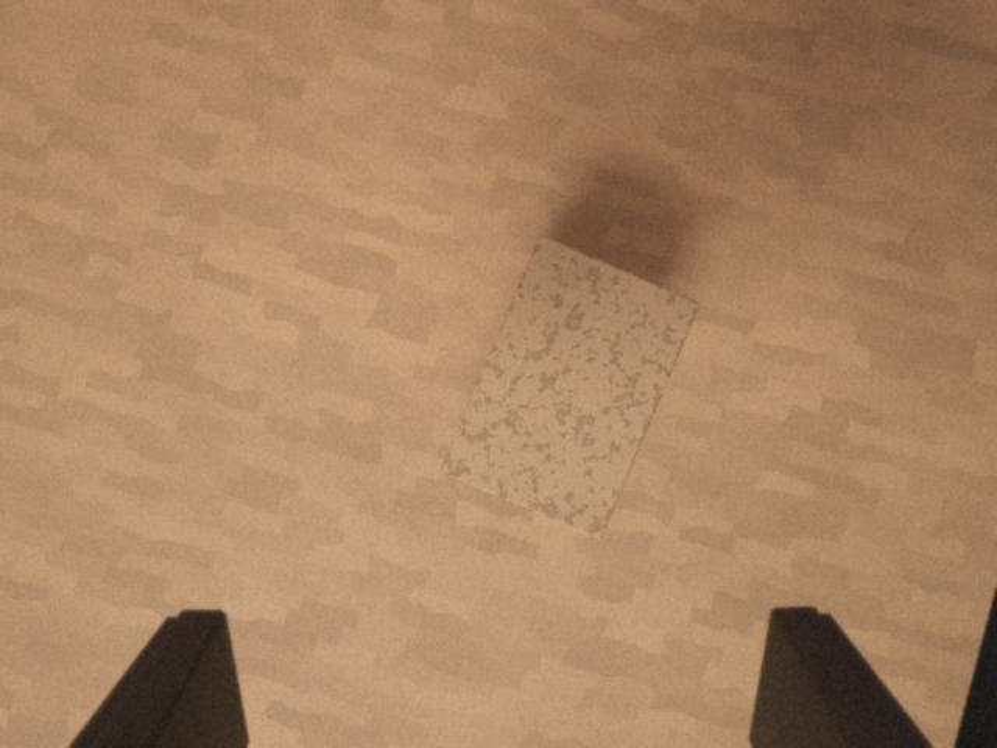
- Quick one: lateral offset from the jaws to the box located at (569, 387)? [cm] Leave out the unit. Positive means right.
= +2.4
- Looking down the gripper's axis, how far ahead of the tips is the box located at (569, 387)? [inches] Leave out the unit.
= 5.3
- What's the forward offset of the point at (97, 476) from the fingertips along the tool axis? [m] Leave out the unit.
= 0.192
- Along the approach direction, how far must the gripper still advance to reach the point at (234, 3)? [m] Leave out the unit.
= 0.269
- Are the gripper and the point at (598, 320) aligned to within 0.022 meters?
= No
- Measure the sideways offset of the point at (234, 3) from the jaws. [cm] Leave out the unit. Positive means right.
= -12.0
